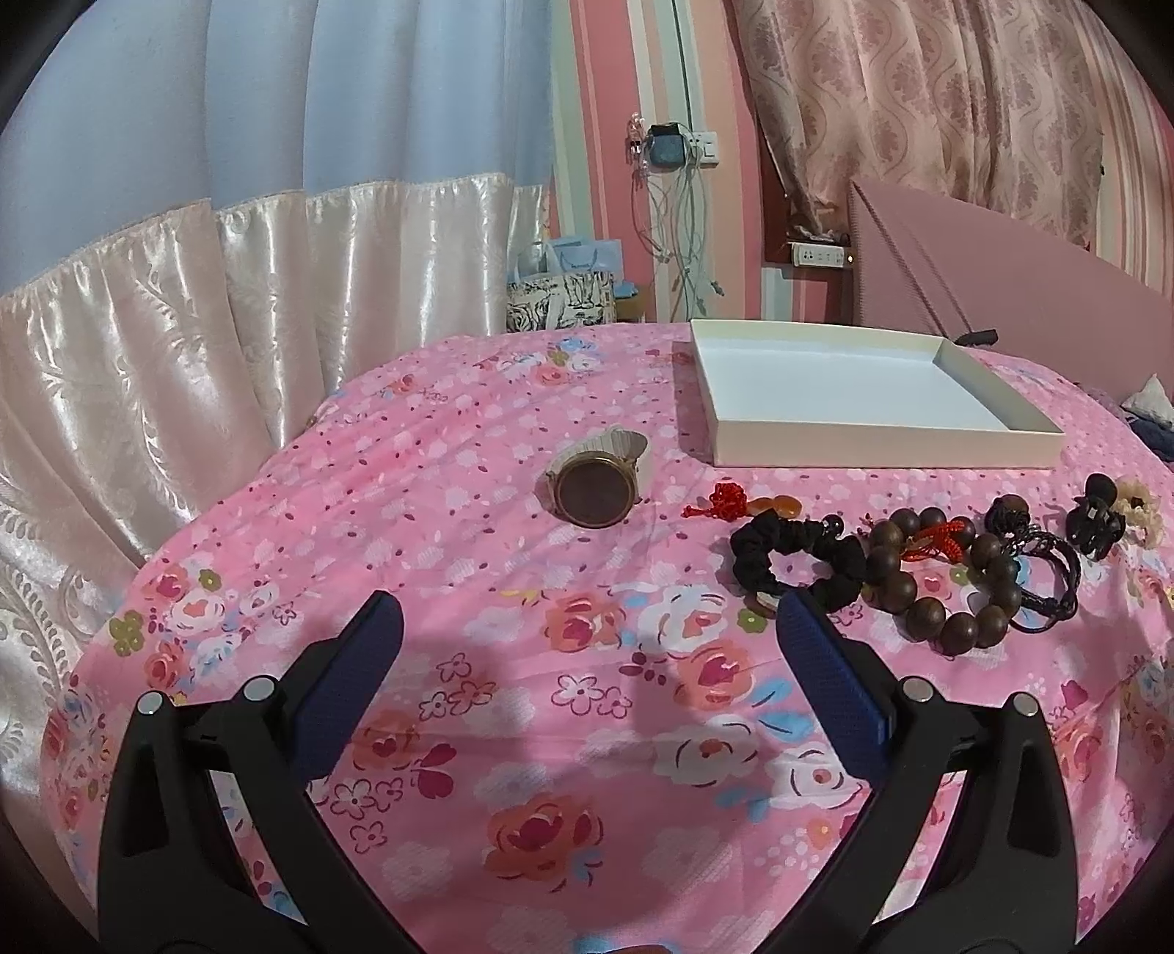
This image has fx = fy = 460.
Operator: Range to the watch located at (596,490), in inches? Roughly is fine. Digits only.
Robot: 10
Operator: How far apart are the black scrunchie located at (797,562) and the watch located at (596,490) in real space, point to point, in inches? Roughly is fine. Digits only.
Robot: 4
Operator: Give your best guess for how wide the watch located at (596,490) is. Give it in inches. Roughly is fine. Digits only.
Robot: 2
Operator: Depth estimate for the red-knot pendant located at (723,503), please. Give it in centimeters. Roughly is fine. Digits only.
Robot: 24
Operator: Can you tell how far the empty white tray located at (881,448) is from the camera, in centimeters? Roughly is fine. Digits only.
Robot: 26
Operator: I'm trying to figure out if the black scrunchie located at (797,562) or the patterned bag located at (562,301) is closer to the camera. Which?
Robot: black scrunchie
